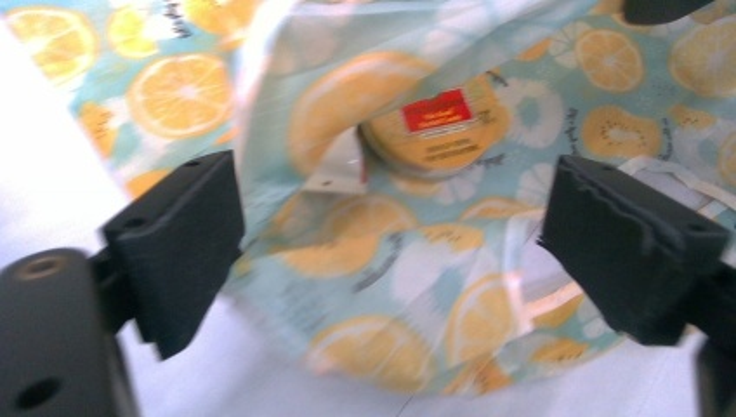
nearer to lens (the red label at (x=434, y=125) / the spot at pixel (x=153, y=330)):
the spot at pixel (x=153, y=330)
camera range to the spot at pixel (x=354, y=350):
11.9 centimeters
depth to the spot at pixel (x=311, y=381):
16.8 centimeters
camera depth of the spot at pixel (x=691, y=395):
19.0 centimeters
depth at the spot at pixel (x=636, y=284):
7.0 centimeters
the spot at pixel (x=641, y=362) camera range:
19.1 centimeters
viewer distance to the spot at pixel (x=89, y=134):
17.7 centimeters
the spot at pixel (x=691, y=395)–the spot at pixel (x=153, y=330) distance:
24.9 centimeters
